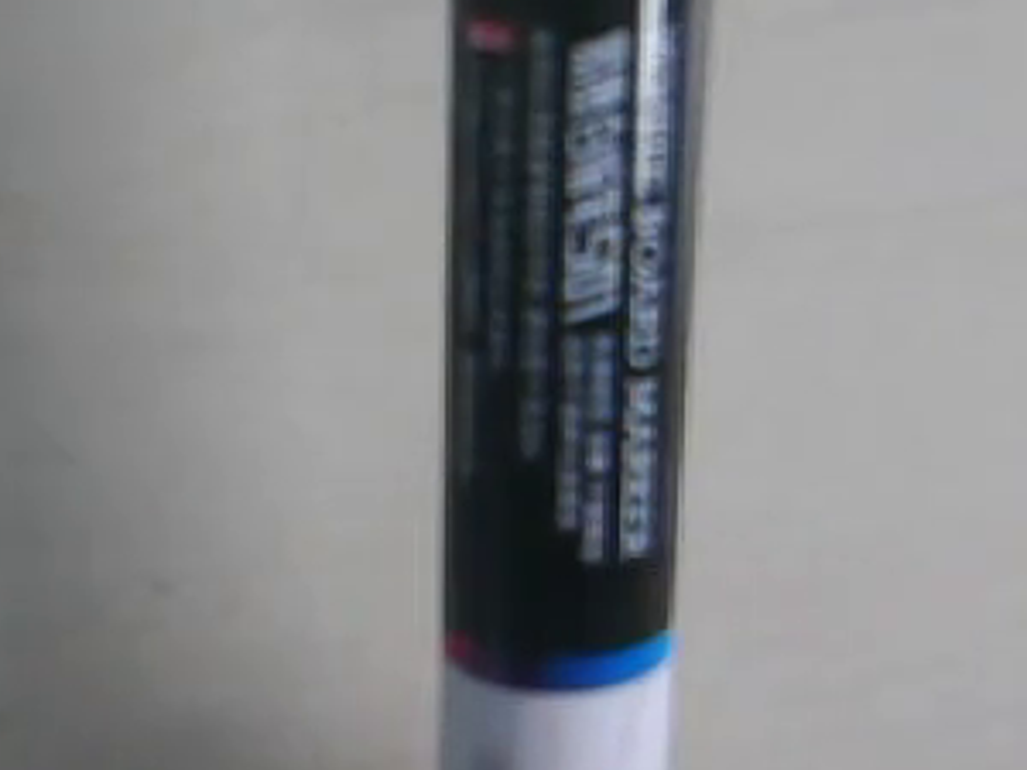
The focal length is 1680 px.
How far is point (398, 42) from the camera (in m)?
0.120
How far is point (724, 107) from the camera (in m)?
0.123
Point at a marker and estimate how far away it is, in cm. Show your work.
Position in the image: (556, 439)
Edge pixels: (443, 572), (673, 576)
Span in the image = √((673 − 443)² + (576 − 572)²) = 230 px
Physical span ≈ 1.3 cm
Depth = focal length × physical span ÷ span in the image = 1680 × 1.3 ÷ 230 = 9.5 cm
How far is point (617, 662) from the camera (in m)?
0.097
